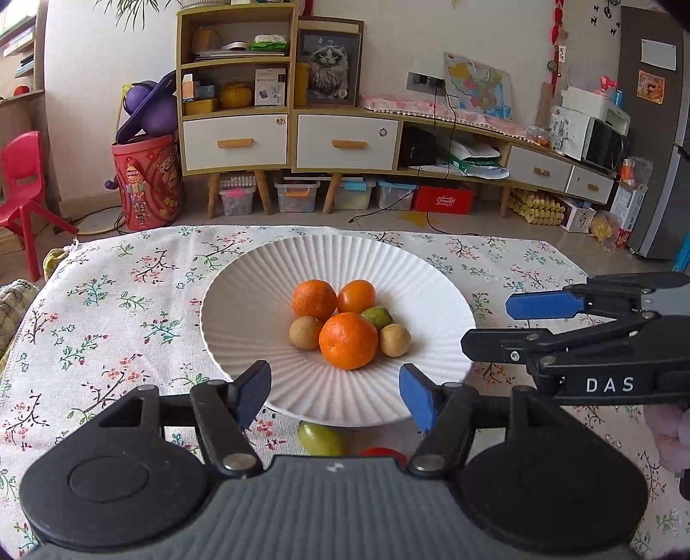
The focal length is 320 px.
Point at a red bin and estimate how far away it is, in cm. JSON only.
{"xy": [147, 164], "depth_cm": 92.9}
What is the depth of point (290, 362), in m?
0.226
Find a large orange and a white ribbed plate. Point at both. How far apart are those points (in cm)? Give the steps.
Large orange: pixel (348, 341), depth: about 21.9 cm
White ribbed plate: pixel (248, 315), depth: about 24.8 cm
Gap across the image: about 7.9 cm
Depth gap = 24.8 - 21.9 = 2.9 cm
Straight-line distance = sqrt(gap across the image^2 + depth gap^2) = sqrt(7.9^2 + 2.9^2) = 8.4 cm
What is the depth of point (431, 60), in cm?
109.7
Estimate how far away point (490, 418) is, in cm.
8.5
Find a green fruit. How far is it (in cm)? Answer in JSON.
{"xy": [377, 315], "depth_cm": 24.9}
